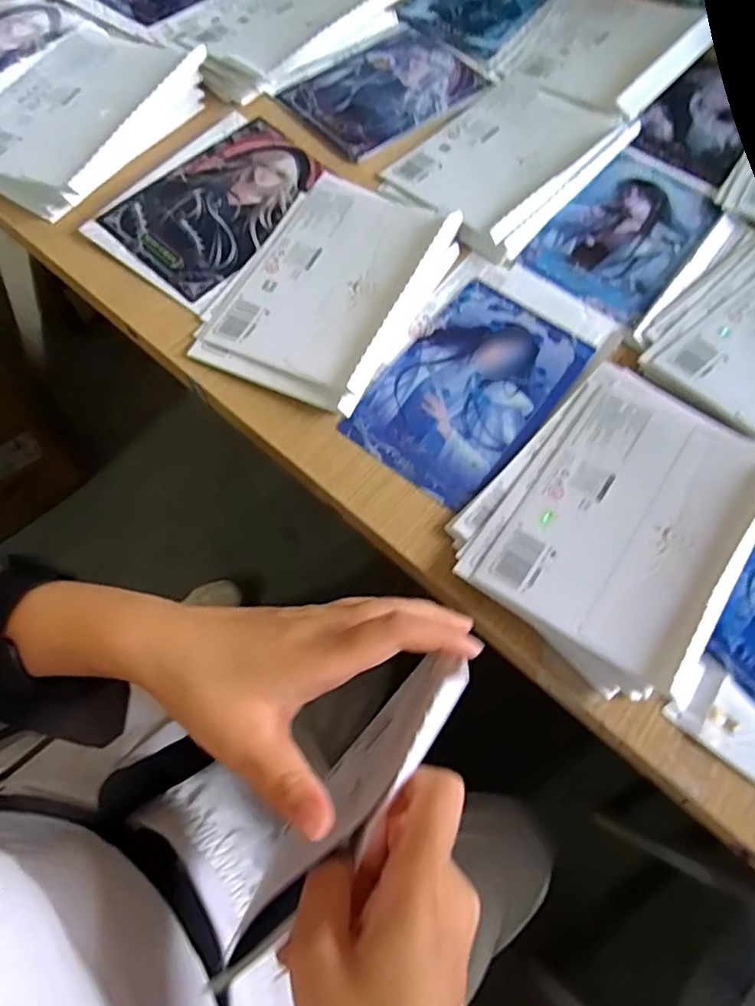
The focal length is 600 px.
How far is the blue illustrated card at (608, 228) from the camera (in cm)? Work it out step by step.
Opposite edges: (667, 171), (568, 294)
True span ≈ 12.9 cm
Apparent span = √((667 - 568)² + (294 - 171)²) = 158 px
Distance from the camera = focal length · true span / apparent span = 600 · 12.9 / 158 = 49.0 cm
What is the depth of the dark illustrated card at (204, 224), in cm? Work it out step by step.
Opposite edges: (278, 131), (136, 273)
True span ≈ 15.9 cm
Apparent span = √((278 - 136)² + (273 - 131)²) = 201 px
Distance from the camera = focal length · true span / apparent span = 600 · 15.9 / 201 = 47.5 cm
